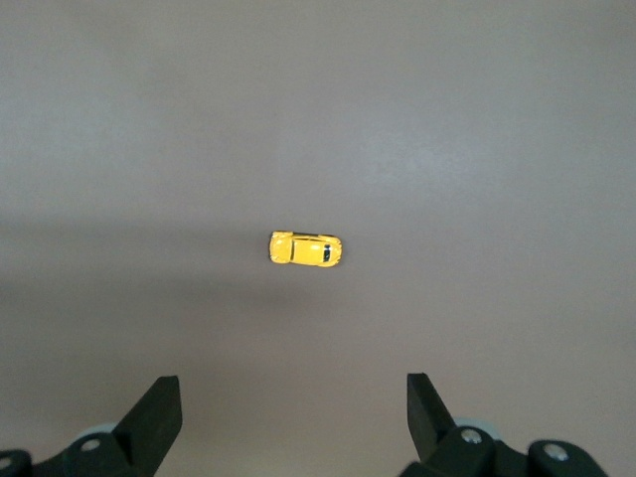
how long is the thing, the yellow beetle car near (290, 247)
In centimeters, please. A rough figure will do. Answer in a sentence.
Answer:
The maximum extent of the yellow beetle car near (290, 247) is roughly 10 centimeters.
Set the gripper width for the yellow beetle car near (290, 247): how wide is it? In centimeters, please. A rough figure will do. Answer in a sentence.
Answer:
The width of the yellow beetle car near (290, 247) is 4 centimeters.
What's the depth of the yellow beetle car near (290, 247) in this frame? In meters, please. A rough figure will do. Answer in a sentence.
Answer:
The distance from the camera to the yellow beetle car near (290, 247) is 0.55 meters.
